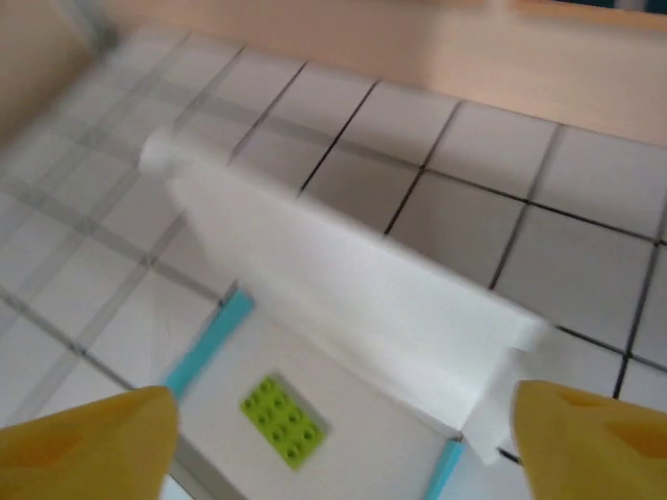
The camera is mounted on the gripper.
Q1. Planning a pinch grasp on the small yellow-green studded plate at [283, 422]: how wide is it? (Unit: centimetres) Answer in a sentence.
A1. A grasp on the small yellow-green studded plate at [283, 422] requires a jaw opening of about 3.3 centimetres.

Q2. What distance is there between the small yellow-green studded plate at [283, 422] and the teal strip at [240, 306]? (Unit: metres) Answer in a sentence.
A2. In the real scene, the small yellow-green studded plate at [283, 422] and the teal strip at [240, 306] are separated by 0.101 metres, point to point.

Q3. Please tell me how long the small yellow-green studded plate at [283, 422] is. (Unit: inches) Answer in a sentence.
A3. Judging from the image, the small yellow-green studded plate at [283, 422] is about 2.5 inches long.

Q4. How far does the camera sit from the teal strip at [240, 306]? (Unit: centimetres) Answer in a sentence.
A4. The camera is separated from the teal strip at [240, 306] by 34.8 centimetres.

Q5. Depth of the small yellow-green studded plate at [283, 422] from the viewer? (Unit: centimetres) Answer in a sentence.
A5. The camera is separated from the small yellow-green studded plate at [283, 422] by 30.0 centimetres.

